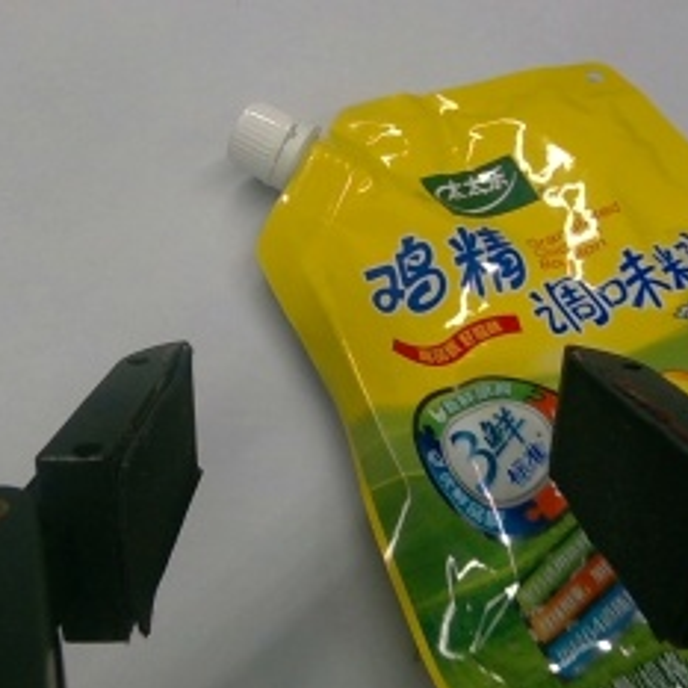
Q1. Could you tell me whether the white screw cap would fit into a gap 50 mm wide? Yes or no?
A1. Yes.

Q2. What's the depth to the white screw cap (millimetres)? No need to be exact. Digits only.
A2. 180

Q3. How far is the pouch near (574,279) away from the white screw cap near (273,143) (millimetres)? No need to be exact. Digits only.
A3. 93

